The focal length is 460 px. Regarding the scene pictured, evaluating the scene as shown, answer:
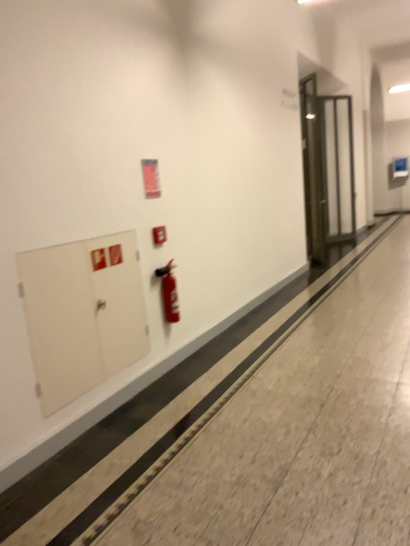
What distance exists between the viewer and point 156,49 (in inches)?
146

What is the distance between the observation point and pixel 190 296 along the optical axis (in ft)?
14.0

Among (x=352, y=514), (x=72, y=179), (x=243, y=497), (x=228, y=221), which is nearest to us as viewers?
(x=352, y=514)

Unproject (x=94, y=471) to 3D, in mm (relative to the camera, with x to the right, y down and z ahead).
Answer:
(-592, 1099, 2469)

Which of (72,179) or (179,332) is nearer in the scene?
(72,179)

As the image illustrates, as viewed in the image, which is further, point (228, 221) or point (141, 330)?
point (228, 221)

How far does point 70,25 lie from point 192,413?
2.58 m

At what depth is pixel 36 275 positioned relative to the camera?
2.67 metres

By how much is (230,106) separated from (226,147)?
451 mm

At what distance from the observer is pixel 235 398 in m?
3.14

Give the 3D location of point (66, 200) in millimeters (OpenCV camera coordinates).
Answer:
(-865, -418, 2883)

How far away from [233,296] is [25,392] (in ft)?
8.88

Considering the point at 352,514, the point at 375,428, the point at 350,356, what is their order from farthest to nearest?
the point at 350,356
the point at 375,428
the point at 352,514

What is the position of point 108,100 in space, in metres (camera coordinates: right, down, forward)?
(-0.66, -1.16, 3.20)

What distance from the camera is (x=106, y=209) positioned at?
3.22 meters

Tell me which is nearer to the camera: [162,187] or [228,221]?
[162,187]

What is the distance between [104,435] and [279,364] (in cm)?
148

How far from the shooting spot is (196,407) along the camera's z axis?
10.1ft

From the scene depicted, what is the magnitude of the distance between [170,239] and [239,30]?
8.61 feet

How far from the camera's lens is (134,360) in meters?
3.51

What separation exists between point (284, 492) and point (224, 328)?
8.40ft

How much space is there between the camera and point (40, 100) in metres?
2.68

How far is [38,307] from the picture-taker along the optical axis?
8.79ft
